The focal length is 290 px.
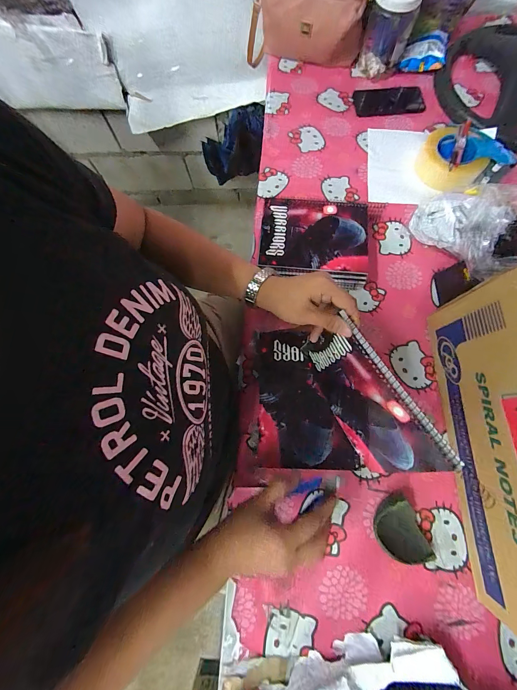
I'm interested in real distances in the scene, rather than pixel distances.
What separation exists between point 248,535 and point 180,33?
3.893ft

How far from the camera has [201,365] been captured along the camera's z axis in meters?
0.294

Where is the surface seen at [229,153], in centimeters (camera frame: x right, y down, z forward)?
(-10.9, -71.6, 99.5)

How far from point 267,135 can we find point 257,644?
92.5 cm

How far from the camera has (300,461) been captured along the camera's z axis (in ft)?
1.460

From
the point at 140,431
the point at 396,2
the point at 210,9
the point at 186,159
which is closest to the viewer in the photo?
the point at 140,431

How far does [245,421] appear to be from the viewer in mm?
515

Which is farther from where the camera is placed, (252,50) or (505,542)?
(252,50)

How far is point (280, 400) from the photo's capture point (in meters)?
0.465

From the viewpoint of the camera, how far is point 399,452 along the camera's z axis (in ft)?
1.211

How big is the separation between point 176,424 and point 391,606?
44.4cm

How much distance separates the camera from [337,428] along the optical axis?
1.481 feet

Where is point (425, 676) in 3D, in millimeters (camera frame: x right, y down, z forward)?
(206, 398, 414)

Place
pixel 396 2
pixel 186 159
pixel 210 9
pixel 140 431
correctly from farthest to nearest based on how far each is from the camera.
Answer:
1. pixel 186 159
2. pixel 210 9
3. pixel 396 2
4. pixel 140 431

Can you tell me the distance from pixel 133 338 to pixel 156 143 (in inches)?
45.44

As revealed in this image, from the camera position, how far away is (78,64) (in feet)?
2.548

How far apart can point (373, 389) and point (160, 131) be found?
113.6 cm

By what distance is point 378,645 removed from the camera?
44.9cm

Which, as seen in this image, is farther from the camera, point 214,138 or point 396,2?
point 214,138

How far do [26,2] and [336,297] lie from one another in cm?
115.1

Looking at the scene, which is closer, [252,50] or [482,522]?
[482,522]

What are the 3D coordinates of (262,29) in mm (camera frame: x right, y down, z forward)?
(10, -797, 634)

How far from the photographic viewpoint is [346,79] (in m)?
0.656
